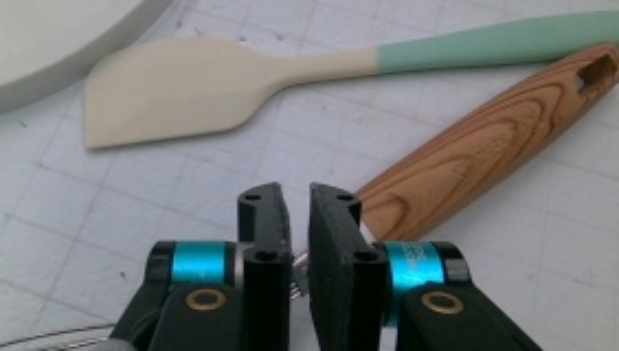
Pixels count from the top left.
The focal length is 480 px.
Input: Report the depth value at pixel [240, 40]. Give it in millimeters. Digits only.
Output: 179
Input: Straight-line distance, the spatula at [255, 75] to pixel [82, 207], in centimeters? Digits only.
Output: 7.5
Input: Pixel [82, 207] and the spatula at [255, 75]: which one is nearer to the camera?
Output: pixel [82, 207]
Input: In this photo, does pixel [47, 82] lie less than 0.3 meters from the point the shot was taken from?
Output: yes
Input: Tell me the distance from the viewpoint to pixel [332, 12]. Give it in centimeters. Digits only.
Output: 19.0
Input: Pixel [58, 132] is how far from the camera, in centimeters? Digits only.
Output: 15.5
